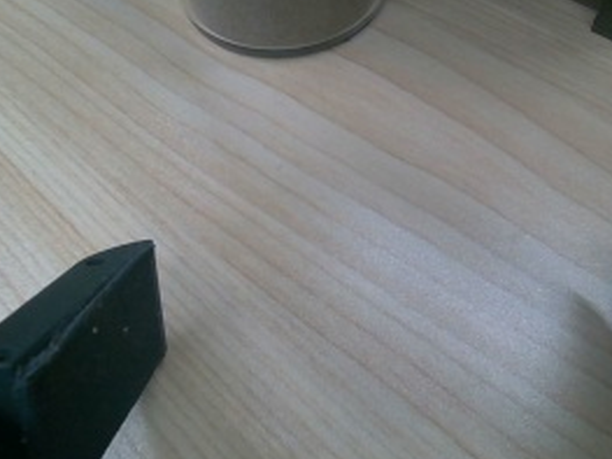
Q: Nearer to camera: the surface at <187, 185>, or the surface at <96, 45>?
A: the surface at <187, 185>
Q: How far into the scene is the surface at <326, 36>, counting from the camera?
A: 13.7 cm
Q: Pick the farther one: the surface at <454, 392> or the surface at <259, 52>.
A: the surface at <259, 52>
